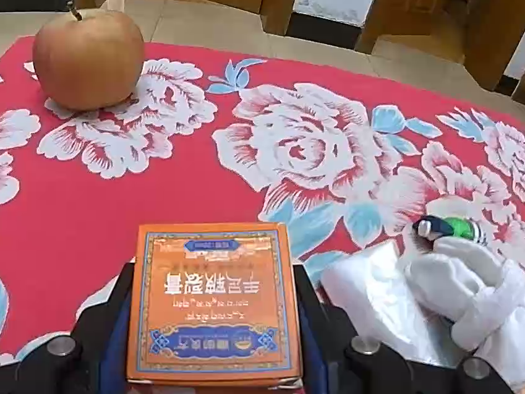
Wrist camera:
Side to side, the width of the orange printed box seen at (214, 305) is about 44 mm.
As the crow flies, the apple seen at (89, 57) to the orange printed box seen at (214, 305) is 162 mm.
Seen from the camera, the red floral tablecloth seen at (75, 213) lies at a depth of 178 mm.
The orange printed box seen at (214, 305) lies at roughly 94 mm from the camera.
